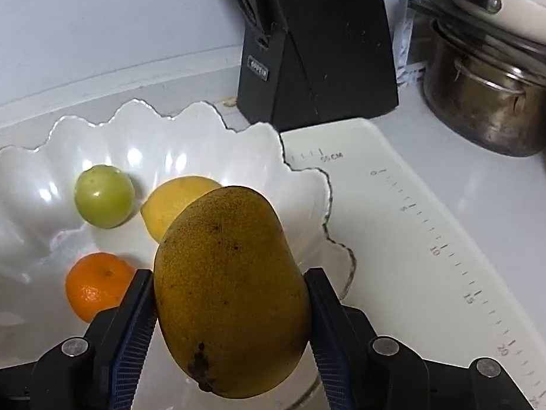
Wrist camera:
the mango located at (231, 295) width estimate (centimetres)	4.5
depth to the white scalloped bowl located at (2, 311) (centimetres)	21.8
the knife block located at (319, 64) distance to camera (centimetres)	31.5
depth at the mango located at (231, 295) (centimetres)	9.5
